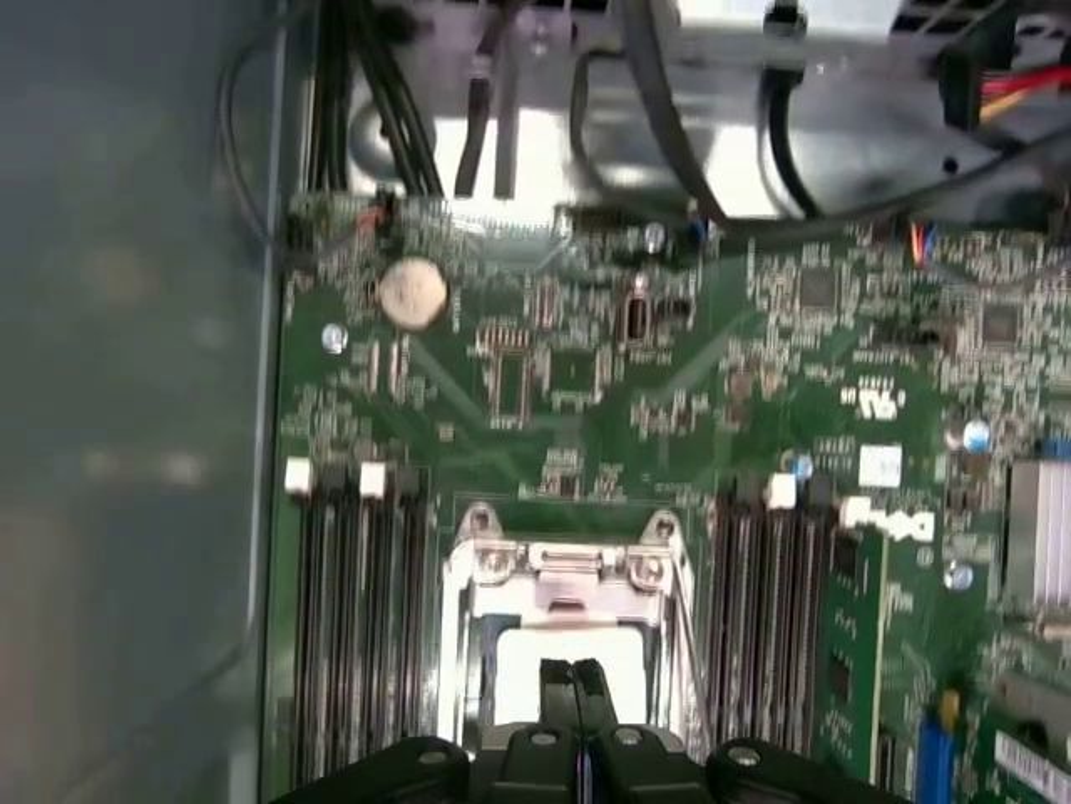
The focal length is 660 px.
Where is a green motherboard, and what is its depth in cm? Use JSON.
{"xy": [820, 409], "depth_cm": 20.3}
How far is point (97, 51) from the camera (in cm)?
11.5
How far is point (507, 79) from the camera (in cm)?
21.4
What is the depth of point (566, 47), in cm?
21.3
